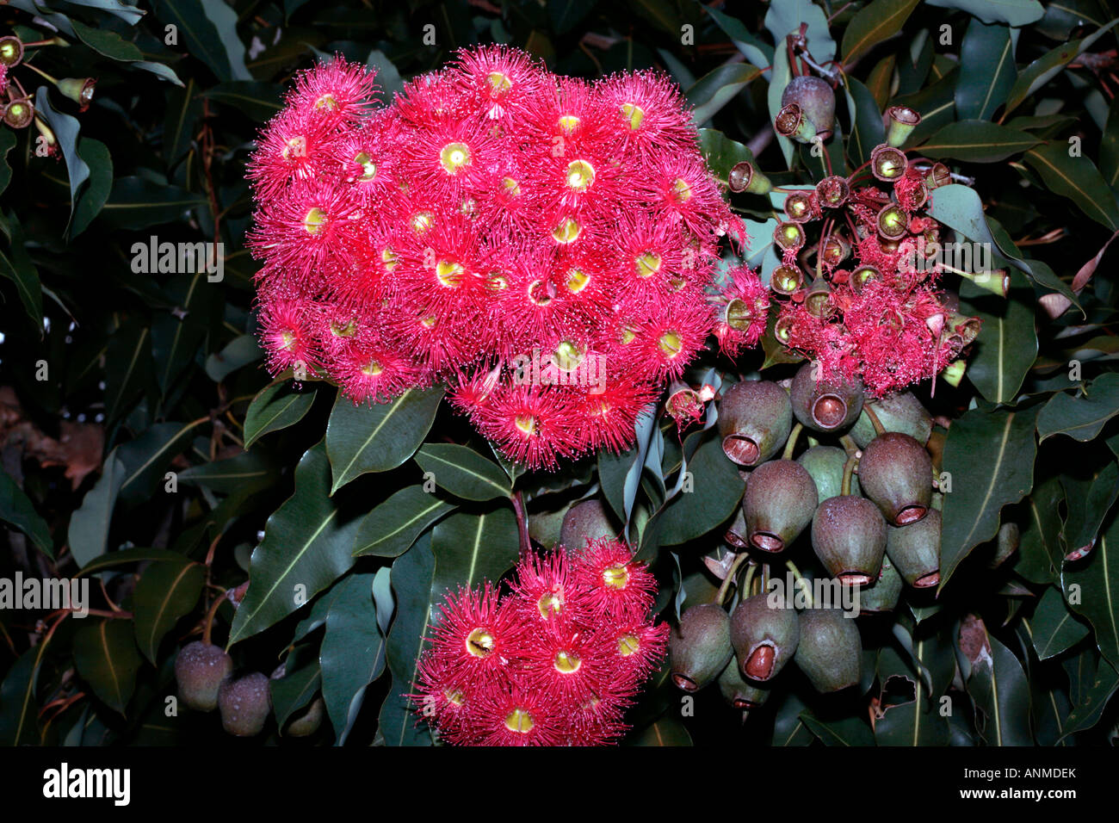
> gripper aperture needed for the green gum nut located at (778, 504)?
Something like 2.1 centimeters.
